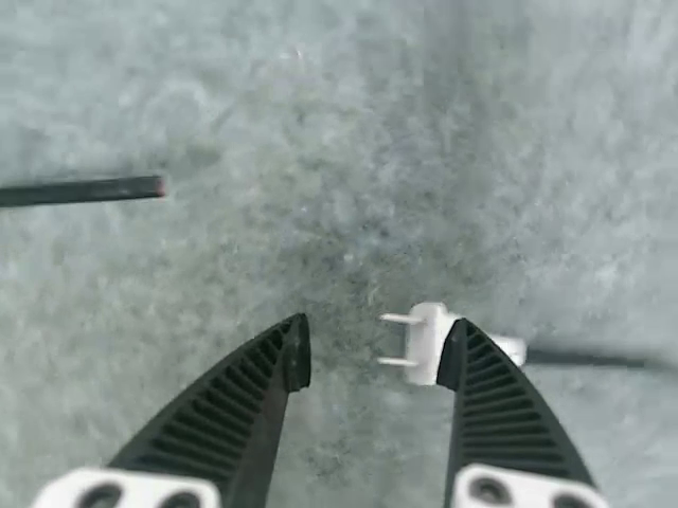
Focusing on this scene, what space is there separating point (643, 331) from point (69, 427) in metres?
0.197

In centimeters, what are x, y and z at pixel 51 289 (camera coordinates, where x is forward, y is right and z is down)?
(13.4, -8.3, 1.0)

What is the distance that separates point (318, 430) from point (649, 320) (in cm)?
13.1

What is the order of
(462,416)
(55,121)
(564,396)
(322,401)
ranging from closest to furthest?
(462,416) < (55,121) < (322,401) < (564,396)

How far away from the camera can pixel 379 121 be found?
0.154 metres

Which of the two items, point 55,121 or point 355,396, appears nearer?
point 55,121

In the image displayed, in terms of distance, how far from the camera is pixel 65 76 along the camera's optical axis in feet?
0.435

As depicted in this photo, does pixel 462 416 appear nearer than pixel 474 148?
Yes

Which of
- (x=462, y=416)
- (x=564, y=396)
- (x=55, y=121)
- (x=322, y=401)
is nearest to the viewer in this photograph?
(x=462, y=416)

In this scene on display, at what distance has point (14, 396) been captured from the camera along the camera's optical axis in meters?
0.133

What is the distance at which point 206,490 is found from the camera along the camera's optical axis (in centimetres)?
7.1

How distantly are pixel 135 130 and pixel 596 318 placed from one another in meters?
0.168

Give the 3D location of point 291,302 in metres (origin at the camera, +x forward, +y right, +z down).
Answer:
(0.150, -0.018, 0.015)

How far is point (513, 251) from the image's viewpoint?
6.57 inches

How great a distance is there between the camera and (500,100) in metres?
0.163

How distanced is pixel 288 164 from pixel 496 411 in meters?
0.092

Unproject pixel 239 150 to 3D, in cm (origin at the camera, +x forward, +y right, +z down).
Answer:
(14.4, -3.3, -3.1)

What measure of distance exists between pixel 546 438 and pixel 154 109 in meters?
0.129

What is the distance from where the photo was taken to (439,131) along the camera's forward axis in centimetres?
15.8

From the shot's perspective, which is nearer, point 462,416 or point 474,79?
point 462,416

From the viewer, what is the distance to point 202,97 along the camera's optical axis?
0.462ft

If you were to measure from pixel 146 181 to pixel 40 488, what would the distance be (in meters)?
0.092

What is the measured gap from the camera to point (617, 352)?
179 mm
